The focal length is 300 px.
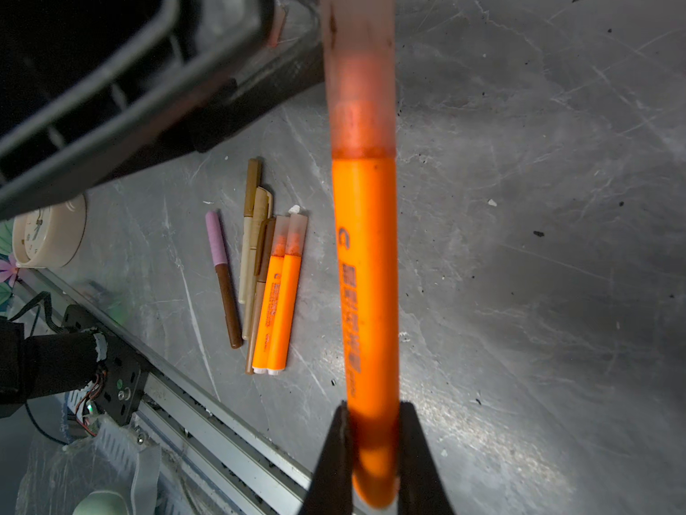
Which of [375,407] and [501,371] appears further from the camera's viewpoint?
[501,371]

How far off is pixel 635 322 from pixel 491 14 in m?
0.224

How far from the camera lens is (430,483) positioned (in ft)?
0.213

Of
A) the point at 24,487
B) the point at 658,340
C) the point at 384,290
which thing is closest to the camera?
the point at 384,290

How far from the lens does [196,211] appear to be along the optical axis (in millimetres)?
369

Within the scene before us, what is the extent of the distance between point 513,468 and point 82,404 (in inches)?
19.11

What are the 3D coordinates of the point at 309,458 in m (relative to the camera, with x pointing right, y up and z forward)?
(-0.026, -0.154, 0.259)

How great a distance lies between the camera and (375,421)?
0.082 meters

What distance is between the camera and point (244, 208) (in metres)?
0.312

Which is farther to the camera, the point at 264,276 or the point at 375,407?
the point at 264,276

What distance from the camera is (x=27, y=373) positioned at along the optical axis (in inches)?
14.00

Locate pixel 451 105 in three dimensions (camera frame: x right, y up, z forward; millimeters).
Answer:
(85, 111, 226)

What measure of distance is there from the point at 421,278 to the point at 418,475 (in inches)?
6.55

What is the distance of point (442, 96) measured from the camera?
0.230 m

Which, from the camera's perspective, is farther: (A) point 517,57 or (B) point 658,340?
(A) point 517,57

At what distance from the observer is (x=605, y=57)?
0.176m

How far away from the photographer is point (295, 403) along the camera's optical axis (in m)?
0.271

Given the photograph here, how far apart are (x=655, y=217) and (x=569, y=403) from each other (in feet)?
0.372

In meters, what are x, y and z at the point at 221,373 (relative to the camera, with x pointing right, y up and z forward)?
(-0.118, -0.108, 0.319)

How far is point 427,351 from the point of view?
0.712ft

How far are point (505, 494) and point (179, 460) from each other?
302 millimetres

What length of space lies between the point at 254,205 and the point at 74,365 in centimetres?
28.6

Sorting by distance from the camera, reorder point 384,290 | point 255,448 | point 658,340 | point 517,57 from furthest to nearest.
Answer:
point 255,448 → point 517,57 → point 658,340 → point 384,290
